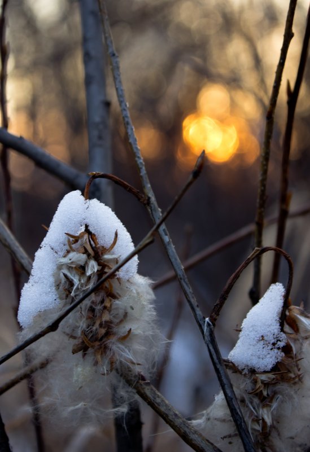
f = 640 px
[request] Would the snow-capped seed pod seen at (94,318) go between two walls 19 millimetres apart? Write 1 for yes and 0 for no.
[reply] 0
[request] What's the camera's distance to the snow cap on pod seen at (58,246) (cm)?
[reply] 20.5 centimetres.
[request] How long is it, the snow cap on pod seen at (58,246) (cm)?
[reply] 4.6 centimetres.
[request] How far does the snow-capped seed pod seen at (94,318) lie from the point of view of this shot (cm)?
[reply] 20.1 centimetres.
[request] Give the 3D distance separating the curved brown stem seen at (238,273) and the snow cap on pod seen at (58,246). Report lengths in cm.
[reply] 5.8 centimetres.
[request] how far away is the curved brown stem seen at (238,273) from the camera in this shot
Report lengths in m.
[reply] 0.194 metres.
